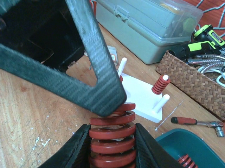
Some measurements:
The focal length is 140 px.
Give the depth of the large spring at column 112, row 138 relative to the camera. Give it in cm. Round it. Close to 7 centimeters.
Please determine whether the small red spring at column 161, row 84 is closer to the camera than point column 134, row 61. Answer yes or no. yes
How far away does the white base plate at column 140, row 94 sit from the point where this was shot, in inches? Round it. I'd say 15 inches.
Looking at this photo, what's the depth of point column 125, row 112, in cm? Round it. Roughly 9 centimeters from the viewpoint.
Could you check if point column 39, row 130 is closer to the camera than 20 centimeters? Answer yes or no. no
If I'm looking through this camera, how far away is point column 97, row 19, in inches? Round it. 27 inches.
